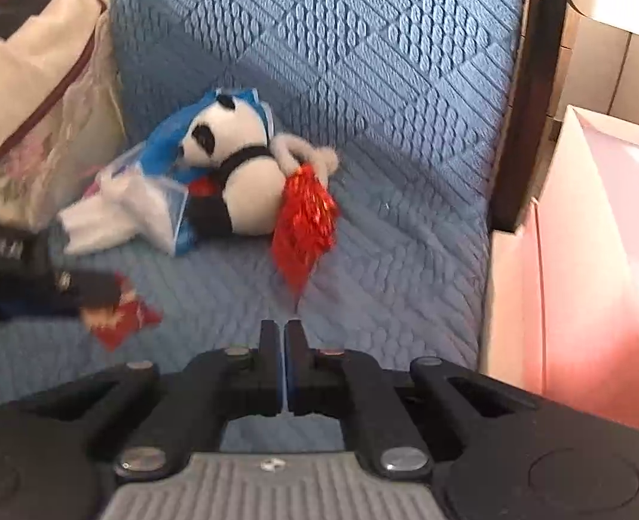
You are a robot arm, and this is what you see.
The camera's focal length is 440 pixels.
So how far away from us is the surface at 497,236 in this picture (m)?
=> 0.352 m
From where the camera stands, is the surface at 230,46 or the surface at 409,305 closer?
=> The surface at 409,305
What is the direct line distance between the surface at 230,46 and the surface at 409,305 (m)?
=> 0.261 m
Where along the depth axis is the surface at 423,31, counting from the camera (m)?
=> 0.292 m
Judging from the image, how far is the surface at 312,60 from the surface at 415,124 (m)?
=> 0.098 m
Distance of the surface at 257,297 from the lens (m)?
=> 0.298 m
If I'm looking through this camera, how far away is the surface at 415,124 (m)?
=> 0.341 m
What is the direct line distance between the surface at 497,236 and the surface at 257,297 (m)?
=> 0.202 m
